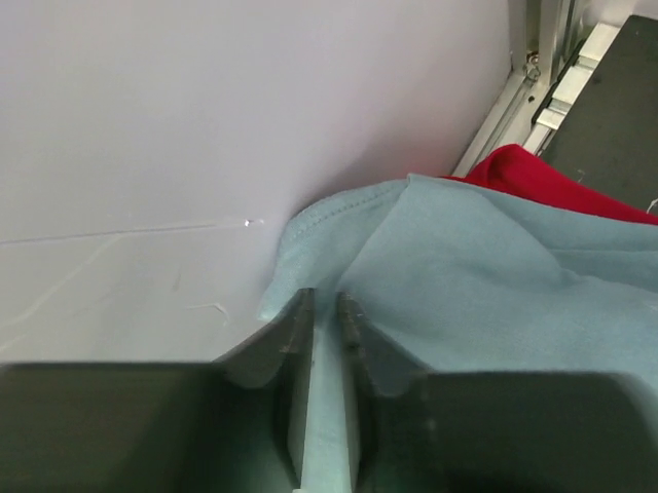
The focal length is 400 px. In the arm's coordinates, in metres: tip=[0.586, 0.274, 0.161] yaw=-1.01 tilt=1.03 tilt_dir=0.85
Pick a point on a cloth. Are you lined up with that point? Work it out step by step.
Cloth: at (515, 172)
Going straight down, the gripper lands at: (325, 302)
Offset right in the image ≈ 0.065 m
Offset up in the image ≈ 0.082 m
Image right, in the arm's axes = (cos(yaw), sin(yaw)) = (cos(-1.01), sin(-1.01)) = (0.532, -0.847)
Image up, in the arm's axes = (-sin(yaw), cos(yaw)) = (0.847, 0.532)
Move = offset right × image right + offset up × image up = 0.065 × (0.532, -0.847) + 0.082 × (0.847, 0.532) = (0.104, -0.011) m
New position = tip + move = (0.586, 0.274) + (0.104, -0.011) = (0.690, 0.263) m
Distance to move = √(0.104² + (-0.011)²) = 0.105 m
Lined up (within 0.02 m)? 0.105 ≥ 0.02, so no
